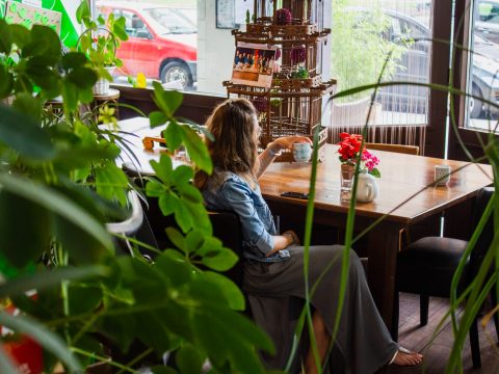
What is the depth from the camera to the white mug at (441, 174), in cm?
394.3
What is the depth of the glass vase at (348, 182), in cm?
373.6
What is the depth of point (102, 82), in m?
5.617
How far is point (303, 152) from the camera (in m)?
4.133
